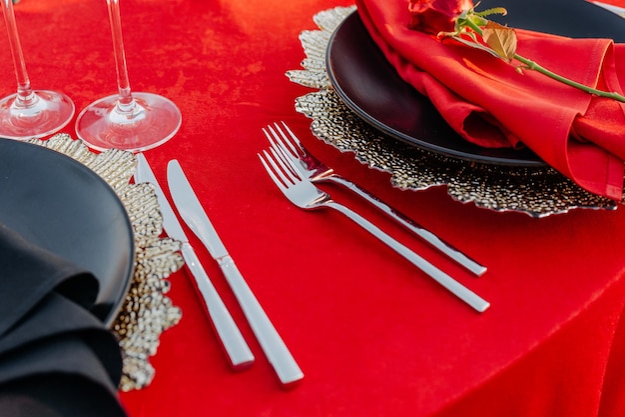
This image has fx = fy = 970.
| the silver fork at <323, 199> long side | 20 centimetres. |
